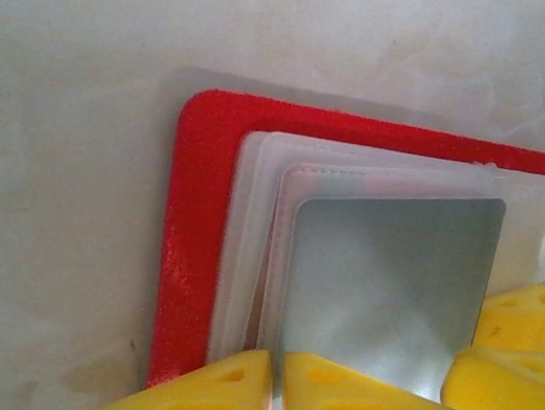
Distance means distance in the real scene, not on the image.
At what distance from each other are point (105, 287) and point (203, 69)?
4.1cm

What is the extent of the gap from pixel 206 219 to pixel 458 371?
2.51 inches

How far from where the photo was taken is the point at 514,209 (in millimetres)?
122

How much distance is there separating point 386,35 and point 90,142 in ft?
0.20

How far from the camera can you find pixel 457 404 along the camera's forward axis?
100mm

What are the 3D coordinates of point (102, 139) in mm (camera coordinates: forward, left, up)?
(75, 27, 10)

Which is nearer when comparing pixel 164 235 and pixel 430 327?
pixel 164 235

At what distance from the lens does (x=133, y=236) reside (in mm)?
81

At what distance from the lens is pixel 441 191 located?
105mm

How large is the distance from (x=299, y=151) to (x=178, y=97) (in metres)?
0.02

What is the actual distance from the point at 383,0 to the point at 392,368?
8.3 cm

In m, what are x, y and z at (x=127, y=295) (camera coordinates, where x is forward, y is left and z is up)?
(0.084, 0.026, -0.016)

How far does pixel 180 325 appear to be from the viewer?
8.4 centimetres

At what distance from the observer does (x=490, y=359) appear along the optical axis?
0.309ft

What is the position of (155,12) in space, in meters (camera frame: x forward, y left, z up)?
(0.073, 0.018, 0.030)

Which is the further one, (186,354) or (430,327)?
(430,327)

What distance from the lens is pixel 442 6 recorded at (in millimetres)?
101

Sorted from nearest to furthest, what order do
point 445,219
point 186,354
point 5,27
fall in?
point 5,27, point 186,354, point 445,219

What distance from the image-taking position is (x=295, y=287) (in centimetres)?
9.3

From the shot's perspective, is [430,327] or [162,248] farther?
[430,327]

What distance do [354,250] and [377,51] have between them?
41 millimetres

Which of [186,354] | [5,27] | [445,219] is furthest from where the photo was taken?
[445,219]

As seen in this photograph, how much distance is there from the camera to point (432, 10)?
0.10 metres
